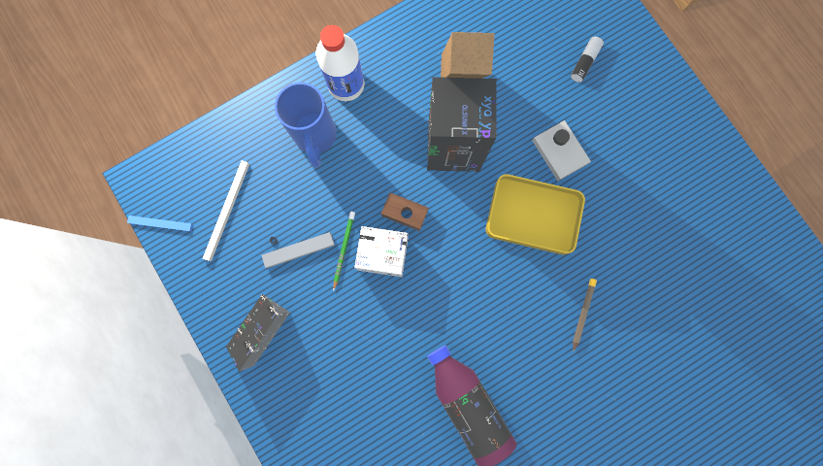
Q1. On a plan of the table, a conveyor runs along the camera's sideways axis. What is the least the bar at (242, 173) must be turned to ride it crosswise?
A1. about 19°

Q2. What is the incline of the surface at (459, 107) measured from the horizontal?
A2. about 0°

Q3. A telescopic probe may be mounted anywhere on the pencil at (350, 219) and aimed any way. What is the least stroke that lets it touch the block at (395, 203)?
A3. about 40mm

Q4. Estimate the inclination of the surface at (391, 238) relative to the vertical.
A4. about 90°

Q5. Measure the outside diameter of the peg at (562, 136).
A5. about 22mm

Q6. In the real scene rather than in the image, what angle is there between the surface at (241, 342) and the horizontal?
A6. about 51°

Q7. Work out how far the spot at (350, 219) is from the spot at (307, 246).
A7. about 74mm

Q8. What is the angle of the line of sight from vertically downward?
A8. about 8°

